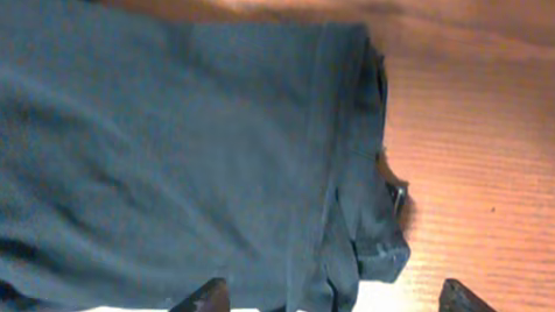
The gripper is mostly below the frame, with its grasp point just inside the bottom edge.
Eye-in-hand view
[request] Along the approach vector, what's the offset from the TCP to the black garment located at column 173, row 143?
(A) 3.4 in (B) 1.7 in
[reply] A
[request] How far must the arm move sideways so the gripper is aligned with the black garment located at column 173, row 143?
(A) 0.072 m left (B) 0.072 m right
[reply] A
